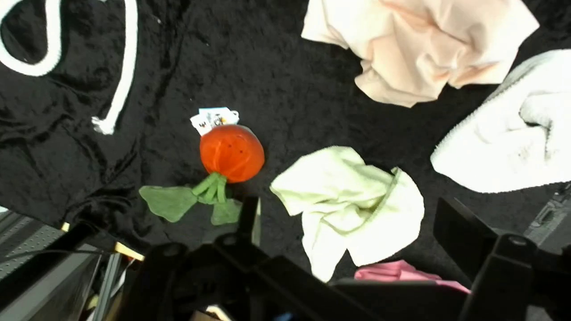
what is distance of pixel (241, 230) to the camera
(Unit: inches) Answer in JSON.
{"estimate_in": 4.9}
Checking: how far is pixel (356, 20) from pixel (253, 35), in inches? Answer in JSON.
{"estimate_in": 5.3}
For the log: distance between pixel (241, 230) and pixel (174, 153), in inches? Answer in JSON.
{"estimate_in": 15.1}
